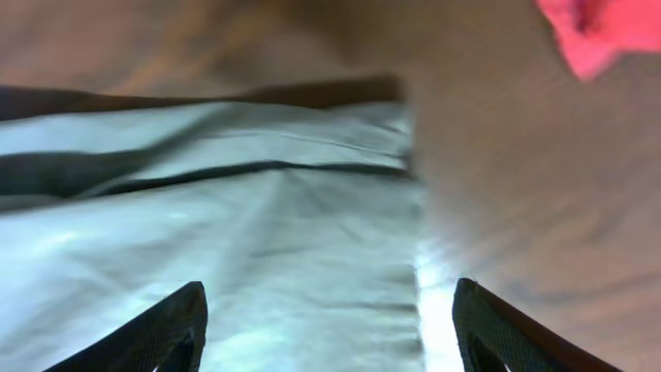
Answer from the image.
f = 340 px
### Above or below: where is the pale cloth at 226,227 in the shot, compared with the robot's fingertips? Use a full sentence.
In the shot, the pale cloth at 226,227 is above the robot's fingertips.

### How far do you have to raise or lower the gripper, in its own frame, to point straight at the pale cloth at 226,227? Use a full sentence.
For the arm to point straight at the pale cloth at 226,227, its up/down shift in the tool frame is 2.4 centimetres down.

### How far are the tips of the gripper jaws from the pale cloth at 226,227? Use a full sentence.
The distance separating the pale cloth at 226,227 from the fingertips is 10.0 centimetres.

